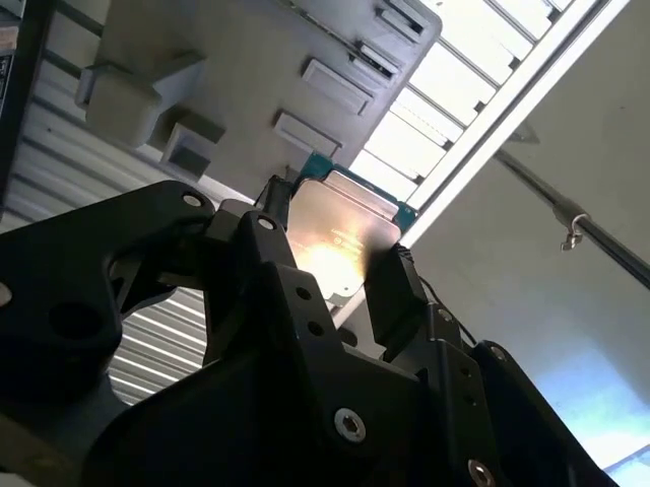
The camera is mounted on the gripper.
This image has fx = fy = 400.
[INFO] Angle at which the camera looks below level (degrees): 57°
